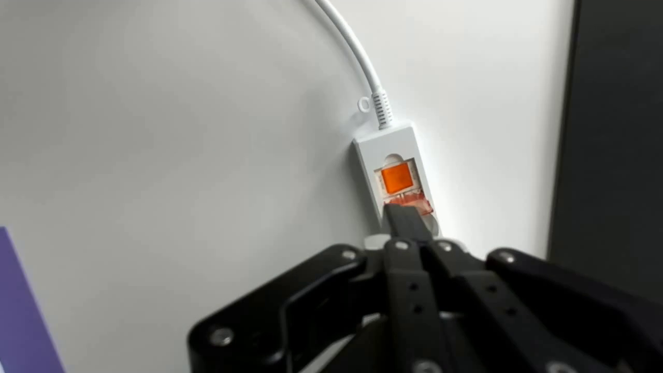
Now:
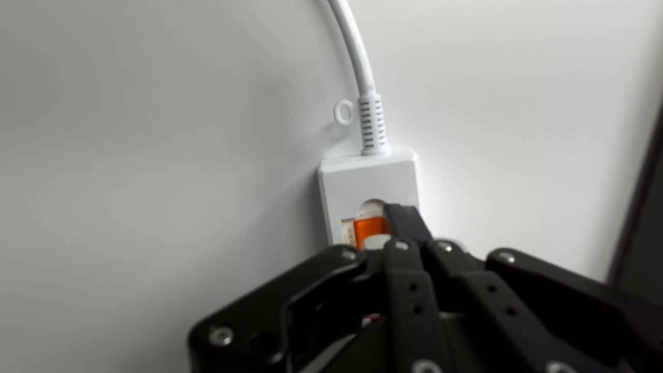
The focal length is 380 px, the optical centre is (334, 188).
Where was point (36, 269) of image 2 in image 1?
[175, 241]
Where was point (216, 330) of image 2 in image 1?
on the gripper
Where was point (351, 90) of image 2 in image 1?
[365, 89]
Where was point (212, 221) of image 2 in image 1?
[287, 190]
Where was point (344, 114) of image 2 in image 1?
[364, 105]
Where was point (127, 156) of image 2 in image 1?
[227, 156]
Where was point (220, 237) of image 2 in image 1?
[294, 199]
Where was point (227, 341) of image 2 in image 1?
on the gripper
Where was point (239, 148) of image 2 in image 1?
[298, 138]
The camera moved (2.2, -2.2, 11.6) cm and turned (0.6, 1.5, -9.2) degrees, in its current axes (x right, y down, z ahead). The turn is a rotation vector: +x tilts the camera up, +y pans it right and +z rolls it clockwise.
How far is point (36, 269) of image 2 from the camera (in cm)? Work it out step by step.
Match in image 1: (175, 241)
Lens distortion: small
Without the rotation = (175, 241) rotated by (-0.6, -1.5, 9.2) degrees = (156, 218)
Shift in x = 156 - 36 = 120 px
Pixels from centre = 156 - 334 = -178 px
Depth = (focal length * move right - pixels from centre * move ahead) / shift = (380 * 2.2 - (-178) * 11.6) / 120 = (836 - (-2064.8)) / 120 = 2900.8 / 120 = 24.2 cm
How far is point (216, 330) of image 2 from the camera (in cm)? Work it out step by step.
Match in image 1: it moves with the camera, so can't triangulate
Estimated depth ≈ 8.7 cm
